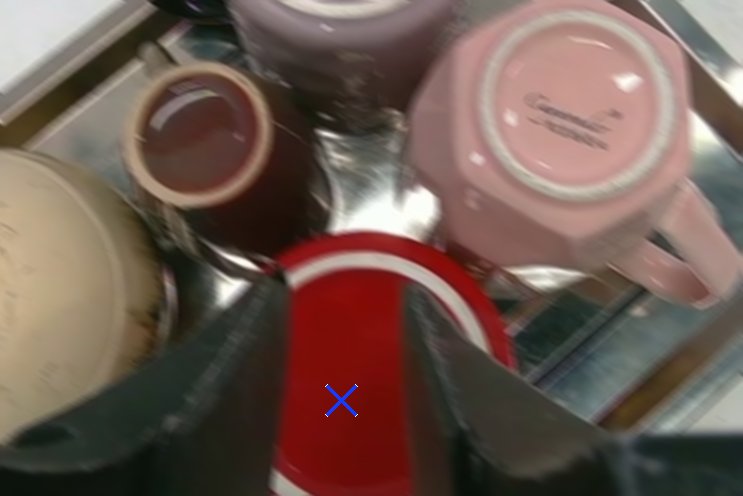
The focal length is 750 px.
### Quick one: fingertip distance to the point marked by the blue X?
5.2 cm, roughly.

